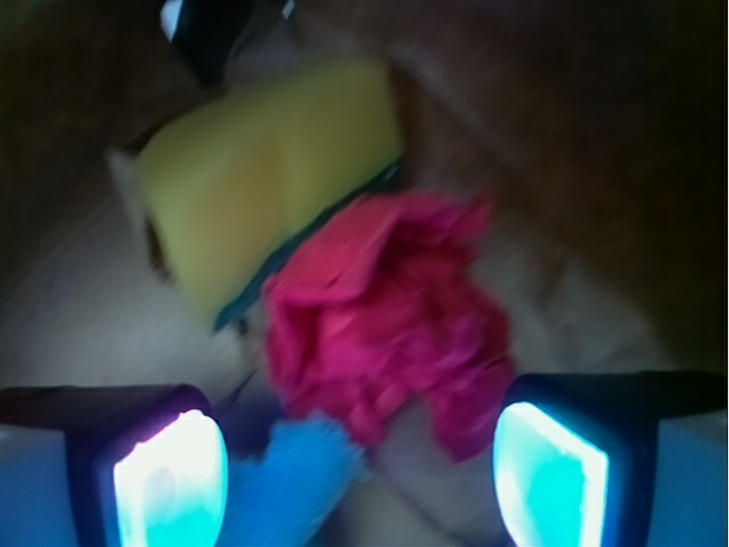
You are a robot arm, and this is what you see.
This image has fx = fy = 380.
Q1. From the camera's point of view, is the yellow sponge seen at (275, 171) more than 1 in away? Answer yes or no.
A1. yes

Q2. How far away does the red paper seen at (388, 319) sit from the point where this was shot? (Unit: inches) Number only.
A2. 2.4

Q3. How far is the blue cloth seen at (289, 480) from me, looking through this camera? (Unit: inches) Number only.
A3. 2.8

